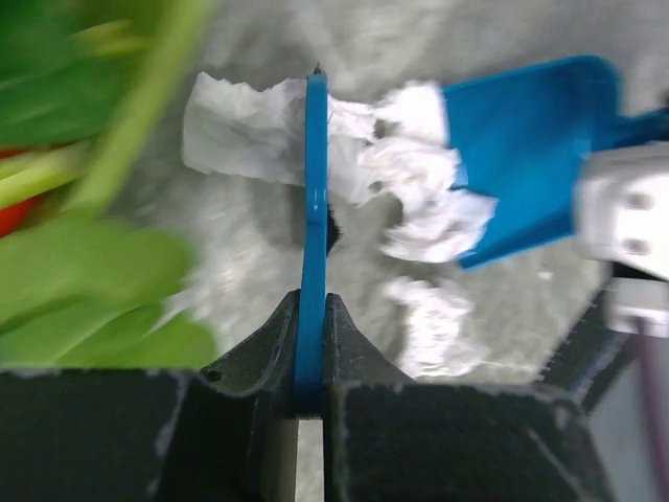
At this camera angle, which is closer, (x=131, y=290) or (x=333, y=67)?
(x=131, y=290)

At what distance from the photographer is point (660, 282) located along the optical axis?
6.31 inches

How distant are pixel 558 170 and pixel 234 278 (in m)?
0.231

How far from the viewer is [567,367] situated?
1.284 ft

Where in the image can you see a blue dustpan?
(523,146)

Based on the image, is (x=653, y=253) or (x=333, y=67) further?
(x=333, y=67)

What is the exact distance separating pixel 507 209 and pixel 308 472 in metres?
0.257

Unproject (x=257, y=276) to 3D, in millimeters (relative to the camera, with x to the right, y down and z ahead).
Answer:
(-44, 13, 240)

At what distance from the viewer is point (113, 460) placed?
0.102 ft

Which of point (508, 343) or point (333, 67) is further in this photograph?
point (508, 343)

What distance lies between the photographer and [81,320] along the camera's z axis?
0.407 ft

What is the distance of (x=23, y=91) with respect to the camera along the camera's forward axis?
76 mm

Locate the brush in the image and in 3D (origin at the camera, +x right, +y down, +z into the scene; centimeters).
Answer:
[314,188], at (-0.7, -2.3, 14.4)

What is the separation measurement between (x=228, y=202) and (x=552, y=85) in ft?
0.704

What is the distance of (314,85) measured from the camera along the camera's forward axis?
15.9 cm

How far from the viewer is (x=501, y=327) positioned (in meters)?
0.339

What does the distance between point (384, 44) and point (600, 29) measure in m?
0.167

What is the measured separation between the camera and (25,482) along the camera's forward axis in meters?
0.030

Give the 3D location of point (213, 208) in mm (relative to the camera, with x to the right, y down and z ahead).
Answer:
(-63, -24, 218)
